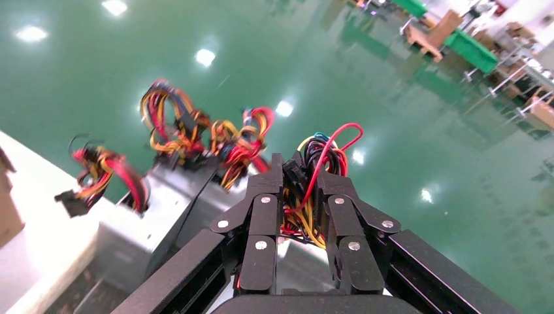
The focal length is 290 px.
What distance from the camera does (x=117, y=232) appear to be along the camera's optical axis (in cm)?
30.0

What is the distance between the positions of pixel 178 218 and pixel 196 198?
0.038 m

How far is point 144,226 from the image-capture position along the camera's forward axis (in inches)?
12.27

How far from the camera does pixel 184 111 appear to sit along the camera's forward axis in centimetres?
37.0

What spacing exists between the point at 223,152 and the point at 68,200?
18.0cm

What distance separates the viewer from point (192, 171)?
0.373 m

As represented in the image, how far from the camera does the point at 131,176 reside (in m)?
0.326

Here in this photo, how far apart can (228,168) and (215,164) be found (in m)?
0.023

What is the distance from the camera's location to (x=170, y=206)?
0.338 meters

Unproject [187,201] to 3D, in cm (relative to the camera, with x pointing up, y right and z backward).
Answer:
(-5.0, -11.2, -35.1)

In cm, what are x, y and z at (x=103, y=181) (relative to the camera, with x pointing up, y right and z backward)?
(-2.5, -20.9, -33.8)

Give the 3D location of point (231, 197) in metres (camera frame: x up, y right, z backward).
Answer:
(-0.049, -0.063, -0.377)

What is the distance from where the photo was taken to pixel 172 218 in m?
0.331

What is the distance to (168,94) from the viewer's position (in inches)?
14.57

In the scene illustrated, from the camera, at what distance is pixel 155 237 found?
31.0 cm
